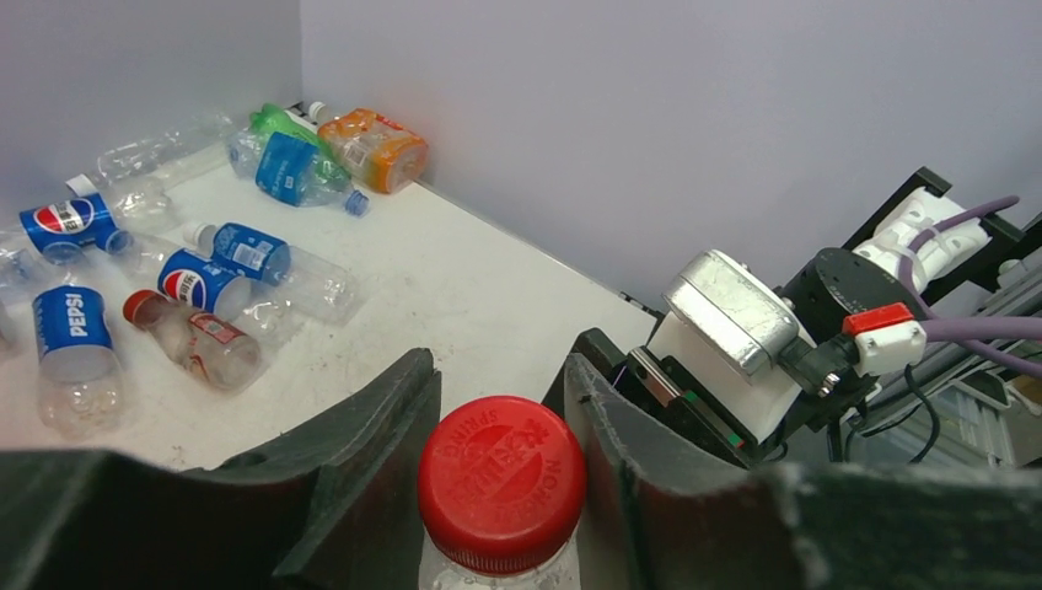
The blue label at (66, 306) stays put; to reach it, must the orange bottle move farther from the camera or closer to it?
Closer
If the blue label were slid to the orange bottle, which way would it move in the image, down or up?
Up
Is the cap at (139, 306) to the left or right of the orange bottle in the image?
Left
